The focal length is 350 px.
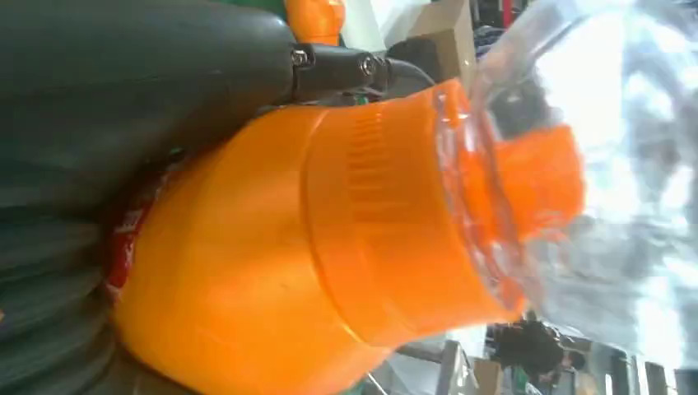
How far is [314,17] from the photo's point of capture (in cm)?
45.5

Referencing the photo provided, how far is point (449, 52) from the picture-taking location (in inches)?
31.71

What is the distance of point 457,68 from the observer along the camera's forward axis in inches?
31.99
